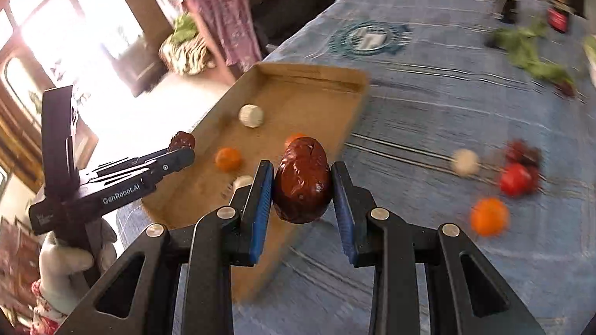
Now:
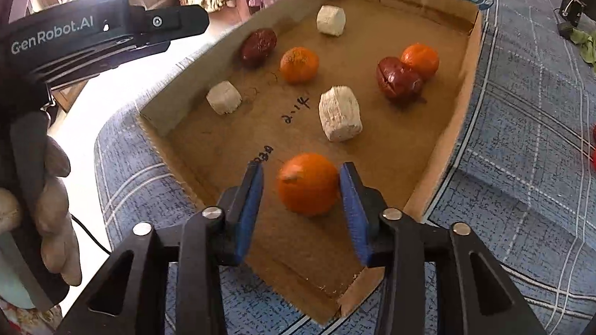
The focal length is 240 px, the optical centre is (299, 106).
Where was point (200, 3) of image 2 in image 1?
[184, 66]
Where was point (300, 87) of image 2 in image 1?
[232, 172]
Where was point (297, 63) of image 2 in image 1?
[224, 160]
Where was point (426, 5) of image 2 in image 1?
[327, 79]
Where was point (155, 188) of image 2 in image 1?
hidden
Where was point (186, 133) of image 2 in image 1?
[172, 209]
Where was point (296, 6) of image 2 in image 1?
[232, 101]
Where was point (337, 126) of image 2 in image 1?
hidden
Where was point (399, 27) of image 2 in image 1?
[304, 106]
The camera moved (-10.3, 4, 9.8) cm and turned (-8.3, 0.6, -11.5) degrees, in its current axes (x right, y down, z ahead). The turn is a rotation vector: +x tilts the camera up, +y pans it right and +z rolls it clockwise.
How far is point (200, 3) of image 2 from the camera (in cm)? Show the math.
Match in image 1: (184, 66)
Lens distortion: too large to triangulate
Depth by eye ~ 191.1 cm
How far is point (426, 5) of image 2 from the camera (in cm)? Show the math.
Match in image 1: (327, 79)
Lens distortion: too large to triangulate
Depth by eye ~ 23.7 cm
